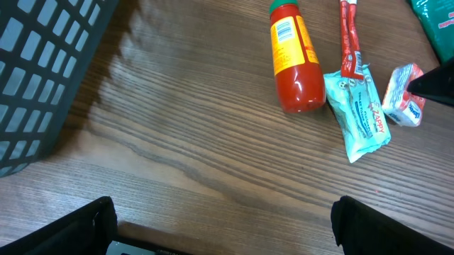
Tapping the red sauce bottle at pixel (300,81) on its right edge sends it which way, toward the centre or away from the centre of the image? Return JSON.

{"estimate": "toward the centre"}

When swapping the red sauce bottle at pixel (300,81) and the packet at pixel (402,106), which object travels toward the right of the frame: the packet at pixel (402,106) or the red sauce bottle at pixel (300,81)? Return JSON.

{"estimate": "the red sauce bottle"}

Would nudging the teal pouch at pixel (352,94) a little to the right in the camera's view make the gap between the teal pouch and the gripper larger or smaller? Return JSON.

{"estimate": "larger"}

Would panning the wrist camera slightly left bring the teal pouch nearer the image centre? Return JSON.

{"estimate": "no"}

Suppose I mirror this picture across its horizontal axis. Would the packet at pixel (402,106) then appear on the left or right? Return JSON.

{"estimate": "right"}

